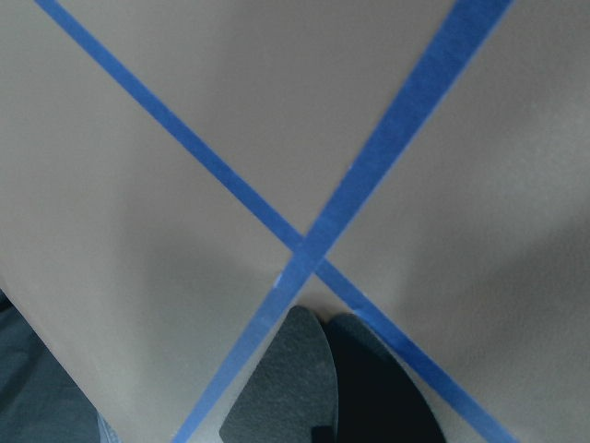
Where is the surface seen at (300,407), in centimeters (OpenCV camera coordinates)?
(0.3, 8.4, 19.0)

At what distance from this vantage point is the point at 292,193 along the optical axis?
0.171m

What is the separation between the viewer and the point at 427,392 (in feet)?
0.556

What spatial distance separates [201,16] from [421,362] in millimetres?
159

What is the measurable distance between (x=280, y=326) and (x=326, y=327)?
26 millimetres

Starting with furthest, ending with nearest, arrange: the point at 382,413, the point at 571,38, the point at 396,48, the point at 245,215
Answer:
the point at 245,215
the point at 382,413
the point at 396,48
the point at 571,38

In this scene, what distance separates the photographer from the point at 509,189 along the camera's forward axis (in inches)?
4.84

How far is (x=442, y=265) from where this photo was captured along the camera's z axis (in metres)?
0.146

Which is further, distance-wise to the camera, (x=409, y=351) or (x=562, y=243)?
(x=409, y=351)

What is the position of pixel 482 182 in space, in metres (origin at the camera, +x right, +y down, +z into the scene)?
(0.056, -0.011, 0.127)

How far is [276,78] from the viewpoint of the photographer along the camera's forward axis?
15.5 cm

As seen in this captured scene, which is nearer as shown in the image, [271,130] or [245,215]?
[271,130]

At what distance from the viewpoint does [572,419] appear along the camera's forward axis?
140mm

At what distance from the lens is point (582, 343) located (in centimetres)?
12.9

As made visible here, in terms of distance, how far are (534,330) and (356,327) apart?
0.065 meters

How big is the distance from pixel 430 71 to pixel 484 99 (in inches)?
0.67

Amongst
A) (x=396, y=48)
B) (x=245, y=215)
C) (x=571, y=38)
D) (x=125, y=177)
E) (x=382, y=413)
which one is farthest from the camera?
(x=125, y=177)

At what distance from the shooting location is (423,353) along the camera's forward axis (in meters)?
0.164

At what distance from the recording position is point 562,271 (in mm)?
123

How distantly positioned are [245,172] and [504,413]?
0.135 meters

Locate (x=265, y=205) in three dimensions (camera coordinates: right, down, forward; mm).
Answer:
(-12, -6, 180)

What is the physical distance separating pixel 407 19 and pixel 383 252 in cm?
7.8

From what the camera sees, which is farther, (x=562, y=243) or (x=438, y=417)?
(x=438, y=417)
